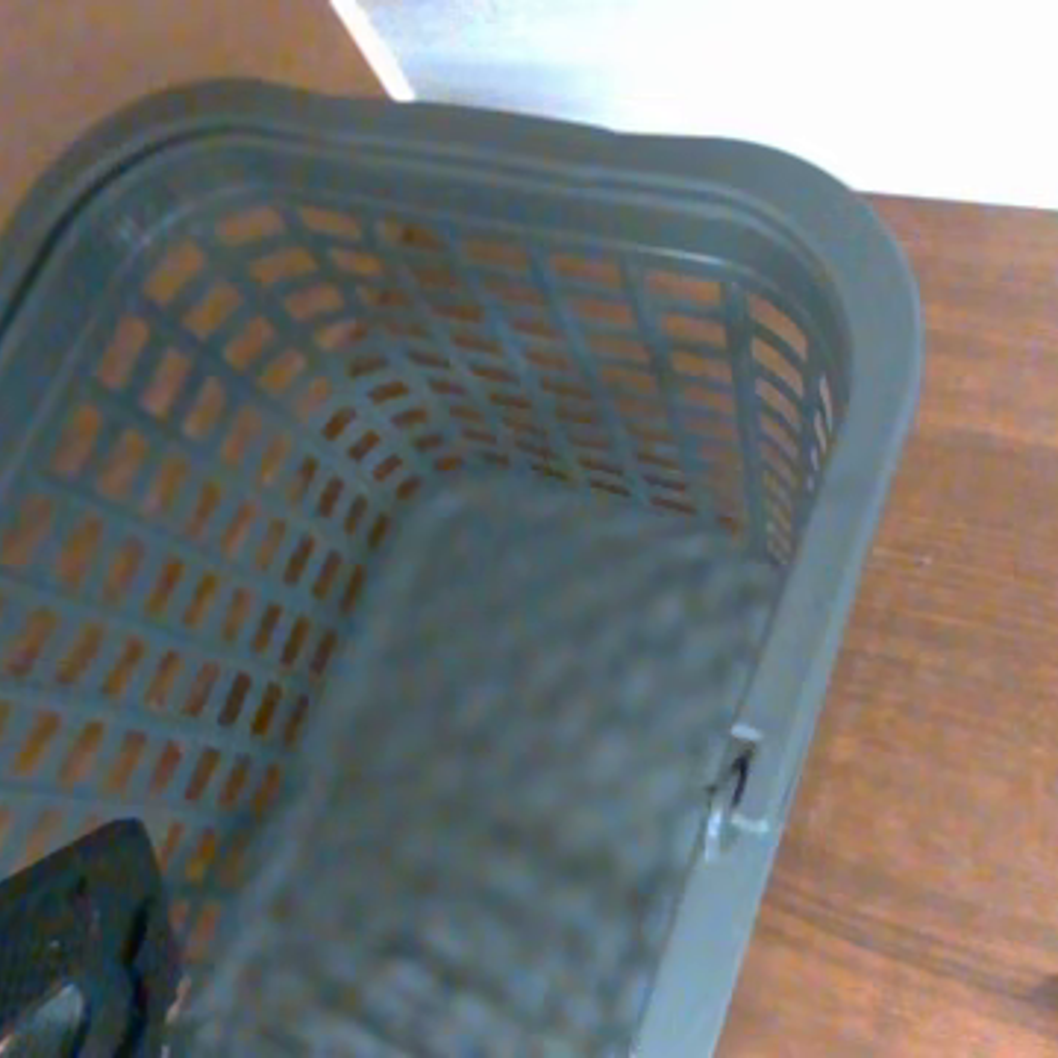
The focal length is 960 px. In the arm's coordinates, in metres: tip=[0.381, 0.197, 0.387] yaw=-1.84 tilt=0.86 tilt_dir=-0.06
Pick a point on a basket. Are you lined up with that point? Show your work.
Basket: at (339, 310)
Spot straight below the gripper: (760, 891)
Gap right in the image ~ -0.185 m
Gap up in the image ~ 0.236 m
Image right, in the arm's axes = (cos(yaw), sin(yaw)) = (cos(-1.84), sin(-1.84)) = (-0.266, -0.964)
Image up, in the arm's axes = (-sin(yaw), cos(yaw)) = (0.964, -0.266)
Move = gap right * image right + gap up * image up = -0.185 * (-0.266, -0.964) + 0.236 * (0.964, -0.266) = (0.277, 0.116) m
Target = tip + move = (0.381, 0.197) + (0.277, 0.116) = (0.658, 0.313) m
Length of the move = sqrt(0.277**2 + 0.116**2) = 0.300 m
Lined up (within 0.02 m)? 0.300 >= 0.02, so no
